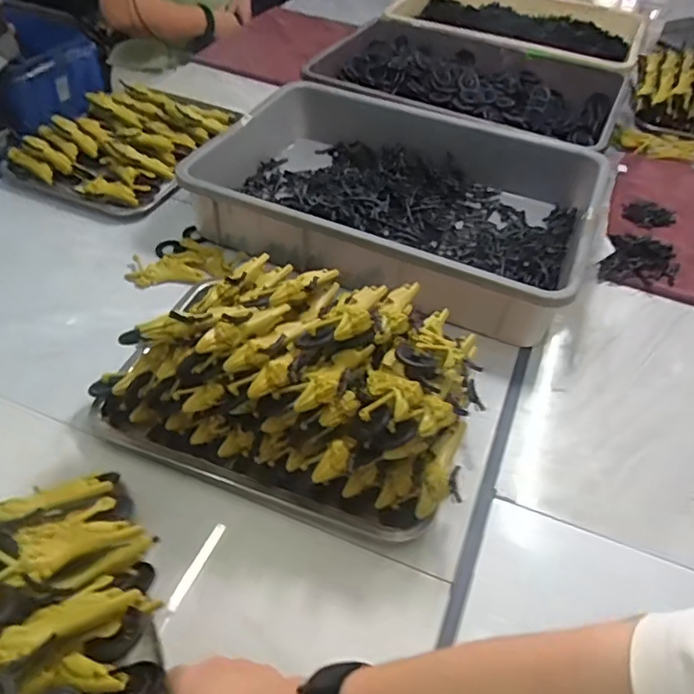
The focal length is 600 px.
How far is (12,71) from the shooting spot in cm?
205.9

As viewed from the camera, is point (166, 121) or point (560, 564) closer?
point (560, 564)

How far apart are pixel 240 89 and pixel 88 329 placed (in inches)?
27.53

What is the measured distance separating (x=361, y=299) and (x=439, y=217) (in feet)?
1.135

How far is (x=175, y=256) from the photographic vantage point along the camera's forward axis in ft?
2.535

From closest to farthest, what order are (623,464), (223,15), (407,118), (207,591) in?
(207,591) < (623,464) < (407,118) < (223,15)

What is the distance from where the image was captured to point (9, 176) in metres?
0.869

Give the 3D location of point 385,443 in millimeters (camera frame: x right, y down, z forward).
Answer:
(32, 80, 496)

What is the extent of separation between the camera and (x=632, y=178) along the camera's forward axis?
100.2 cm

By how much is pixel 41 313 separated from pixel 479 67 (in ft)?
2.717

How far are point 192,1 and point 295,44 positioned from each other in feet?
0.771

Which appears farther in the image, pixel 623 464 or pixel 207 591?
pixel 623 464

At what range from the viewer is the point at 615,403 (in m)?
0.671

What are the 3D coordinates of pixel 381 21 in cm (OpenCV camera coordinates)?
(6.6, -61.4, 113.0)

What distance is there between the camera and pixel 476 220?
87.9 cm

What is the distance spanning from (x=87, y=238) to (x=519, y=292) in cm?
55.6

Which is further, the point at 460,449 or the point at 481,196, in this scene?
the point at 481,196

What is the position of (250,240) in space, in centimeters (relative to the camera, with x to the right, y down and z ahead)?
(-12.6, -13.8, 77.5)

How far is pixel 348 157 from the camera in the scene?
3.148 feet

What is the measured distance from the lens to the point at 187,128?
3.067 feet

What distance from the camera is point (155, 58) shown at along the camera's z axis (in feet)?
4.486

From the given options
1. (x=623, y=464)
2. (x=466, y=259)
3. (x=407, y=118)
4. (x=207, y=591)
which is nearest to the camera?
(x=207, y=591)

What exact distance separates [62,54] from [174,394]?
6.767 ft
